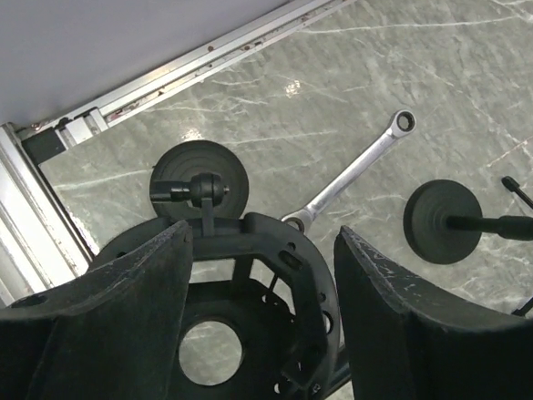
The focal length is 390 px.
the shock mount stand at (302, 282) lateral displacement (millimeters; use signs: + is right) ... +15
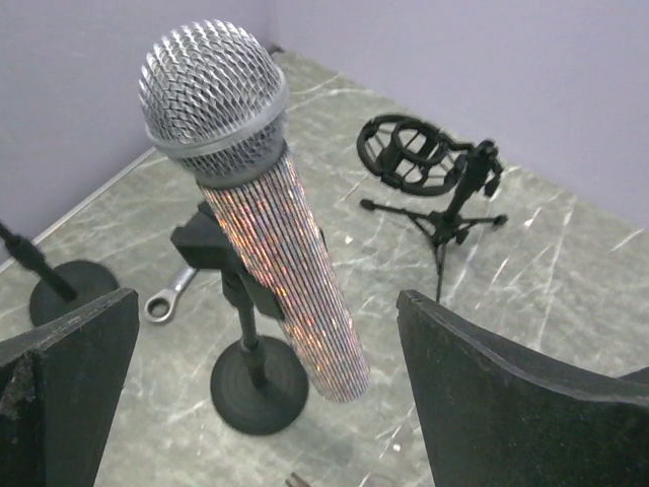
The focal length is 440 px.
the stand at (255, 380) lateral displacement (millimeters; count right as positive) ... -23
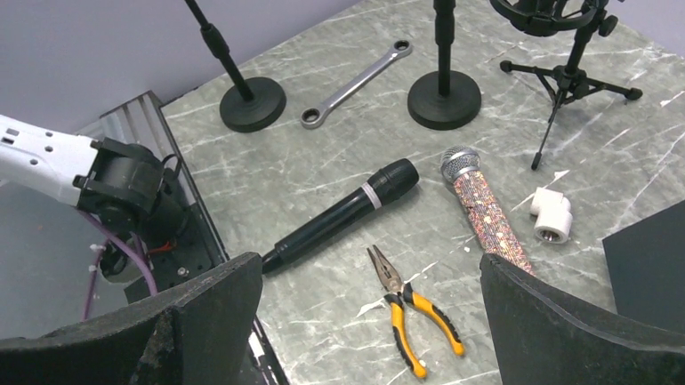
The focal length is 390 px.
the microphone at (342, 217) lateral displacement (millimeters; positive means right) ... -48
